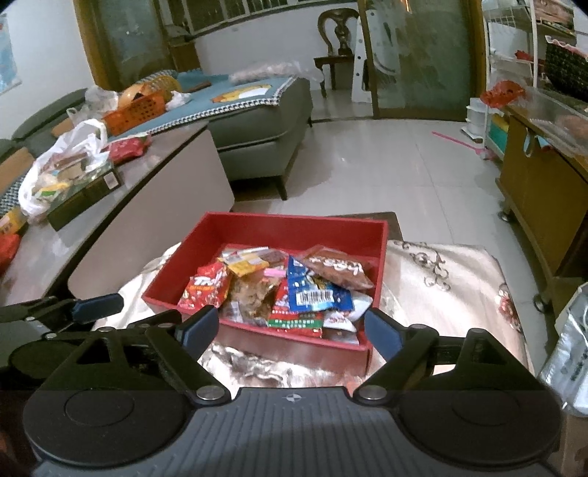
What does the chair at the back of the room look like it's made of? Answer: Dark wood
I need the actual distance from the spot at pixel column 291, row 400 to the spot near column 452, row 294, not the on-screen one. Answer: 339 mm
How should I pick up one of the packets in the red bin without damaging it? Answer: Grip it gently, without crushing it
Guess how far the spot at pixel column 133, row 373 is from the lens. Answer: 56 mm
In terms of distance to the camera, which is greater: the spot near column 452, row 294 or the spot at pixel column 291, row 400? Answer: the spot near column 452, row 294
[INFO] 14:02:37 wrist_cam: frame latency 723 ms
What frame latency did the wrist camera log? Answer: 723 ms
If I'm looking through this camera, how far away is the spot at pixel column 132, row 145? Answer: 624 mm
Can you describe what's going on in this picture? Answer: A black two-fingered gripper is in front of a red bin full of colourful packets on a patterned cloth, in a cluttered room with a couch, shelving and a wooden chair.
